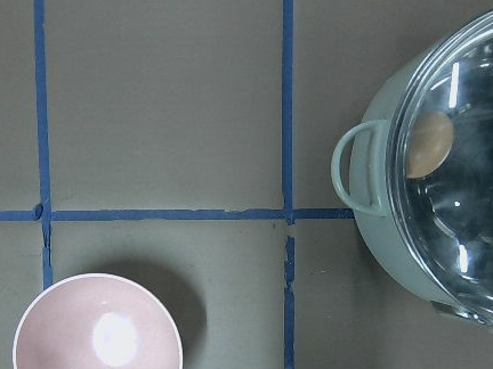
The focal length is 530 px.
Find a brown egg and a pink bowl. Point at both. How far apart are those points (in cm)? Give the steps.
Brown egg: at (431, 139), depth ≈ 43.6 cm
Pink bowl: at (97, 353), depth ≈ 52.2 cm
Offset across the image ≈ 35.3 cm
Depth offset = 52.2 - 43.6 = 8.6 cm
Distance = sqrt(offset across the image^2 + depth offset^2) = sqrt(35.3^2 + 8.6^2) = 36.3 cm
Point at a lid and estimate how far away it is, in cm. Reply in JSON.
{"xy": [487, 167], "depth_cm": 46.7}
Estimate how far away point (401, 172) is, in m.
0.386
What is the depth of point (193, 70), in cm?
51.0
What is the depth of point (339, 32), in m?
0.504
